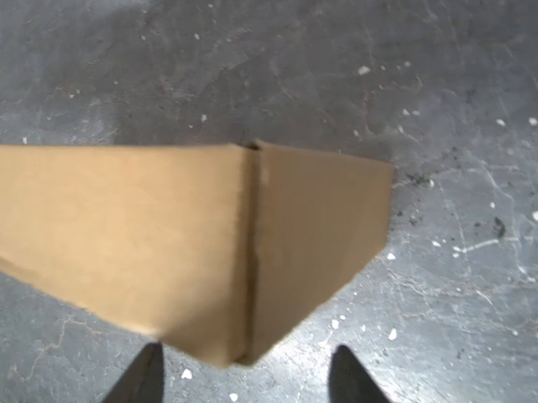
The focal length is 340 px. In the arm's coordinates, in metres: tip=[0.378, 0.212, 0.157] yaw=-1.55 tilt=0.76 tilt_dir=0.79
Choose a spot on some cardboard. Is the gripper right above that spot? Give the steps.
Cardboard: pixel (199, 243)
Spot straight below the gripper: (368, 261)
Gap right in the image ≈ -0.002 m
Gap up in the image ≈ 0.032 m
Image right, in the arm's axes = (cos(yaw), sin(yaw)) = (cos(-1.55), sin(-1.55)) = (0.021, -1.000)
Image up, in the arm's axes = (-sin(yaw), cos(yaw)) = (1.000, 0.021)
Move = gap right × image right + gap up × image up = -0.002 × (0.021, -1.000) + 0.032 × (1.000, 0.021) = (0.032, 0.003) m
Target = tip + move = (0.378, 0.212) + (0.032, 0.003) = (0.410, 0.215) m
Distance to move = √(0.032² + 0.003²) = 0.032 m
Lined up (within 0.02 m)? 0.032 ≥ 0.02, so no
